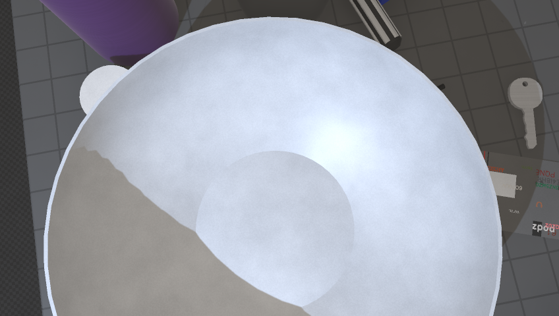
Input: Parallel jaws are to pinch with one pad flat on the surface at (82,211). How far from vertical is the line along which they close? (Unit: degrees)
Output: 70
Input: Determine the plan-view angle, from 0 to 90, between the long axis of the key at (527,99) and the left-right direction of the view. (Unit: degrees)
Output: 89
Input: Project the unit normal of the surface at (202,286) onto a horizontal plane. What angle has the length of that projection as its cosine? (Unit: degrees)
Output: 62
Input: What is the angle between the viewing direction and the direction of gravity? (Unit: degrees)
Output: 9
